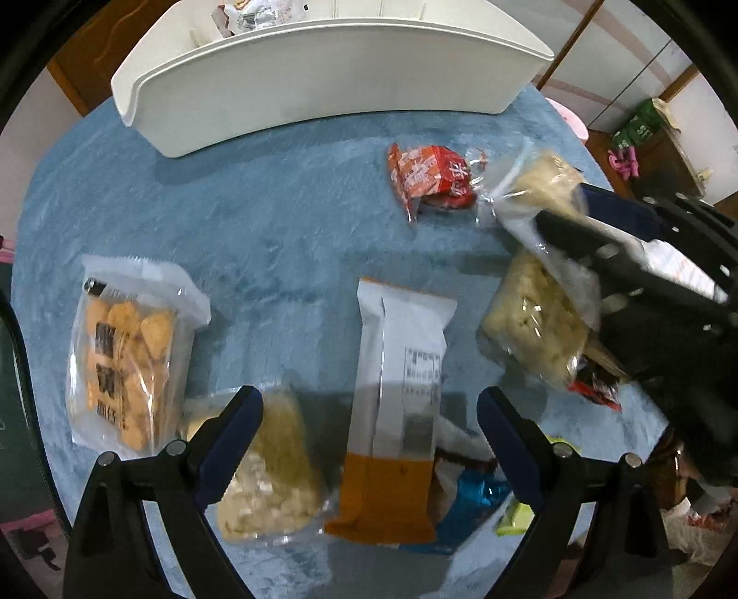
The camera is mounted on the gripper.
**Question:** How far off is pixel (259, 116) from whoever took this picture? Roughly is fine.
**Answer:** 137 millimetres

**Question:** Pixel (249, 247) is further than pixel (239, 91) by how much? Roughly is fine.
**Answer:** 57 millimetres

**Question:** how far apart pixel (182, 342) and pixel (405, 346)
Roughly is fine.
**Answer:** 120 millimetres

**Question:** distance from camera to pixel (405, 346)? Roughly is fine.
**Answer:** 147 millimetres

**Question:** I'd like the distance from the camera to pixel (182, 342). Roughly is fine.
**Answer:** 127 millimetres

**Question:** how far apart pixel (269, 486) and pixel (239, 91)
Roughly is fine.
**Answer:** 215 millimetres

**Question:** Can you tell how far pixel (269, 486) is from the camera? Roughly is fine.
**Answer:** 121 millimetres

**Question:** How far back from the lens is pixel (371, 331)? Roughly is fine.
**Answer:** 151 millimetres

